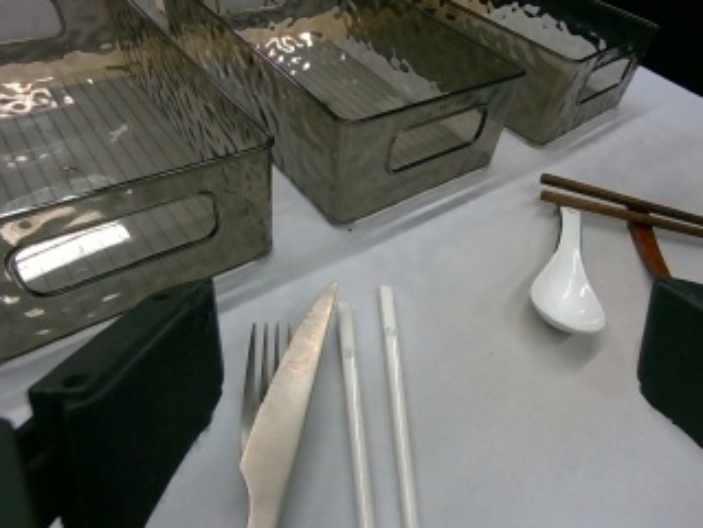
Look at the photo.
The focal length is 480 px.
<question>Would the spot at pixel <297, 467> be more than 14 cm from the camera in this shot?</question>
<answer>Yes.</answer>
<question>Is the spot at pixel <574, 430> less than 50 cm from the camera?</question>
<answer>Yes.</answer>
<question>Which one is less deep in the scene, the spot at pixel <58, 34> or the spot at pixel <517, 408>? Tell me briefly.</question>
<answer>Going with the spot at pixel <517, 408>.</answer>
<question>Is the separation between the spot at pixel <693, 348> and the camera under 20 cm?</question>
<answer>Yes.</answer>
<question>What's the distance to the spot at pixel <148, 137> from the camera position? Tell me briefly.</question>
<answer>Estimated at 35.0 cm.</answer>
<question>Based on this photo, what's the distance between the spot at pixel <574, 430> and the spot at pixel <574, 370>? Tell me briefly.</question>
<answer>Estimated: 3.5 cm.</answer>
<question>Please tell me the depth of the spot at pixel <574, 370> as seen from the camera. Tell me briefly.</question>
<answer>Approximately 24.7 cm.</answer>
